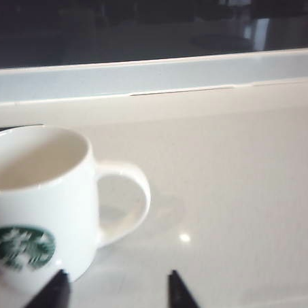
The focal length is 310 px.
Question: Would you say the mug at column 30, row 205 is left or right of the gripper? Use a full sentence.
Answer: To line up with the mug at column 30, row 205, the gripper must shift left.

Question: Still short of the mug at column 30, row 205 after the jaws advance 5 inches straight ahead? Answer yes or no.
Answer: No

